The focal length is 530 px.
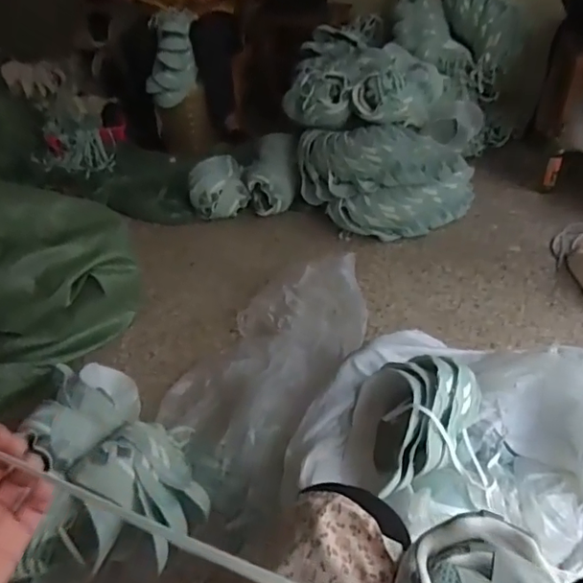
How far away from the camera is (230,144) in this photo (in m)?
2.223

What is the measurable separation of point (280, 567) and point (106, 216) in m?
1.033

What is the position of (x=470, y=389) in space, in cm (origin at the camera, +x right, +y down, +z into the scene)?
(28.0, 15.4, 83.5)

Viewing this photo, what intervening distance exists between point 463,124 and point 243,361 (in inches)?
42.10

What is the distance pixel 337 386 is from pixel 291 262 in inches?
24.36

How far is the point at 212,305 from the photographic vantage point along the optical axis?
1.338m

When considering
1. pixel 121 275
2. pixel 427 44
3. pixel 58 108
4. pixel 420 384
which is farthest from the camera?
pixel 58 108

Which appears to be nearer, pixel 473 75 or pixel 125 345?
pixel 125 345

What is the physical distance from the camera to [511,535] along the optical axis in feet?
1.242

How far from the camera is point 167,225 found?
1723mm

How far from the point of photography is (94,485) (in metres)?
0.789

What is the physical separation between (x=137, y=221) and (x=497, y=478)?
133.5cm

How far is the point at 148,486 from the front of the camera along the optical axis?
809 millimetres

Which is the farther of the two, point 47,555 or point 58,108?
point 58,108

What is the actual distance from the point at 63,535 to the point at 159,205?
1.151m

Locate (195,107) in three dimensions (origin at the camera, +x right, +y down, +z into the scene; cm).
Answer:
(-36.7, -69.8, 202.9)

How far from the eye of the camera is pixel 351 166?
154.7cm

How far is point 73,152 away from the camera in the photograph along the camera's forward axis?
2029 millimetres

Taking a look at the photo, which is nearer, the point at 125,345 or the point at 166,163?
the point at 125,345

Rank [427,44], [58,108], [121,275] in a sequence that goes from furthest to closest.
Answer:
[58,108] → [427,44] → [121,275]

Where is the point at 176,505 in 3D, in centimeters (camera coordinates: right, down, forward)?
(-17.4, 32.5, 80.9)

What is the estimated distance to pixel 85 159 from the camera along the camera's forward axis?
2.044 meters

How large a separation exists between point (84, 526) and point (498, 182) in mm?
1646
